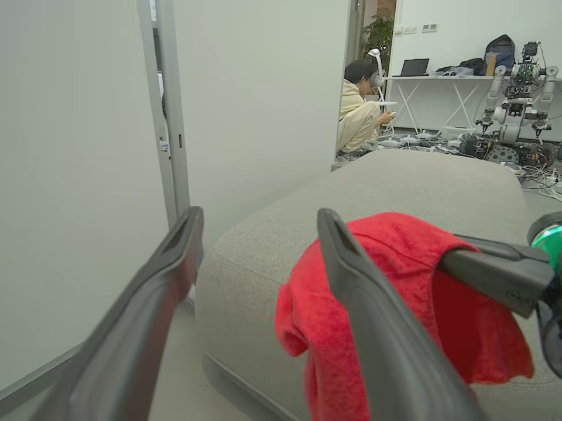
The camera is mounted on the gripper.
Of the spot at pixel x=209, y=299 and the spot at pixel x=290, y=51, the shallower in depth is the spot at pixel x=209, y=299.
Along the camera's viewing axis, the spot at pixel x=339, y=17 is 47.8 inches out.
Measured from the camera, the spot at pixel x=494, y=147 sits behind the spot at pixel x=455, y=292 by 85.7 inches.
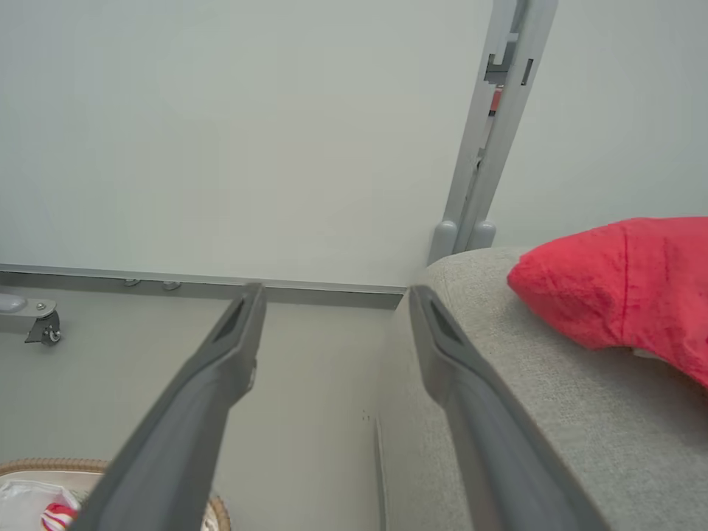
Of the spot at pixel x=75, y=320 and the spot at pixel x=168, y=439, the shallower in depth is the spot at pixel x=168, y=439.
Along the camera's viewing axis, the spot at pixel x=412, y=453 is 11.9 inches out.
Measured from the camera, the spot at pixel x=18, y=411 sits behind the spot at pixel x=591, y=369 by 10.6 inches.
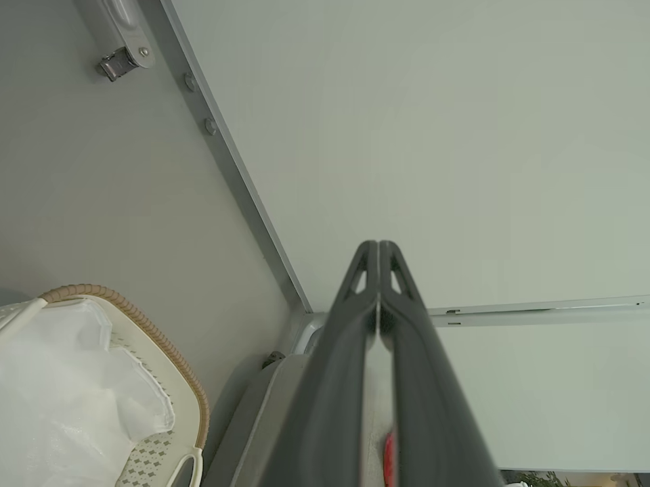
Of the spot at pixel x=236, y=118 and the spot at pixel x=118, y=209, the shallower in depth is the spot at pixel x=118, y=209.
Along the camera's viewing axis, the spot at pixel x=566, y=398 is 38.1 inches out.
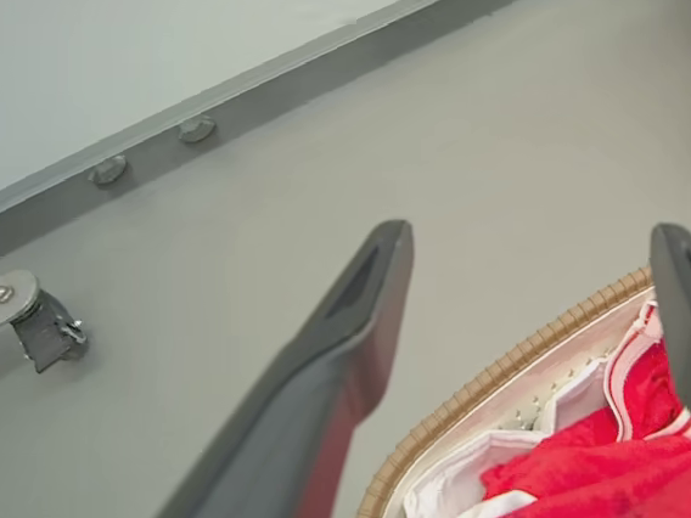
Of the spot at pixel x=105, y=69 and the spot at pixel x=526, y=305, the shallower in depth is the spot at pixel x=526, y=305.
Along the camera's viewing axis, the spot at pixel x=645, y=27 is 22.6 inches out.
